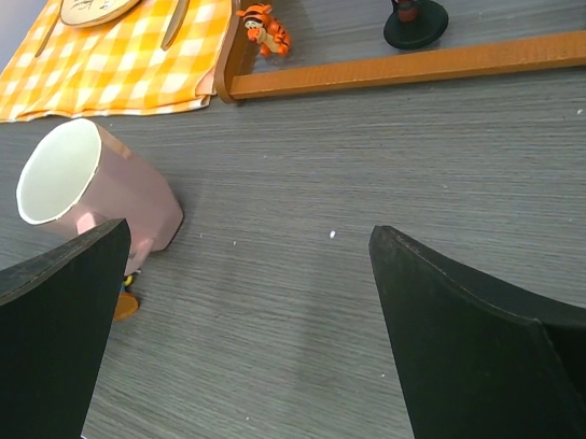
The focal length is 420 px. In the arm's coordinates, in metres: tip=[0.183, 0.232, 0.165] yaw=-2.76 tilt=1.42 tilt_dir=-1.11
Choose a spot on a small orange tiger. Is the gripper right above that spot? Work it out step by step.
Small orange tiger: at (266, 31)
Going straight down, the gripper lands at: (367, 321)
Gap right in the image ≈ -0.039 m
Gap up in the image ≈ 0.229 m
Image right, in the arm's axes = (cos(yaw), sin(yaw)) = (cos(-2.76), sin(-2.76)) = (-0.928, -0.372)
Image up, in the arm's axes = (-sin(yaw), cos(yaw)) = (0.372, -0.928)
Move = gap right × image right + gap up × image up = -0.039 × (-0.928, -0.372) + 0.229 × (0.372, -0.928) = (0.121, -0.198) m
New position = tip + move = (0.183, 0.232) + (0.121, -0.198) = (0.304, 0.034) m
Distance to move = √(0.121² + (-0.198)²) = 0.232 m
Lined up (within 0.02 m)? 0.232 ≥ 0.02, so no
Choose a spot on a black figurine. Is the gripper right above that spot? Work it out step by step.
Black figurine: at (417, 23)
Going straight down, the gripper lands at: (367, 321)
Gap right in the image ≈ 0.073 m
Gap up in the image ≈ 0.204 m
Image right, in the arm's axes = (cos(yaw), sin(yaw)) = (cos(-2.76), sin(-2.76)) = (-0.928, -0.372)
Image up, in the arm's axes = (-sin(yaw), cos(yaw)) = (0.372, -0.928)
Move = gap right × image right + gap up × image up = 0.073 × (-0.928, -0.372) + 0.204 × (0.372, -0.928) = (0.008, -0.216) m
New position = tip + move = (0.183, 0.232) + (0.008, -0.216) = (0.191, 0.016) m
Distance to move = √(0.008² + (-0.216)²) = 0.216 m
Lined up (within 0.02 m)? 0.216 ≥ 0.02, so no
